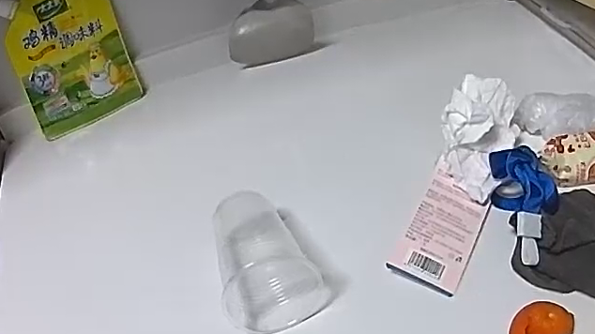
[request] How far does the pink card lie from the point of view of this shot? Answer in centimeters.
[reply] Around 43.2 cm.
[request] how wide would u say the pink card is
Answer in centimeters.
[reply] Around 5.2 cm.
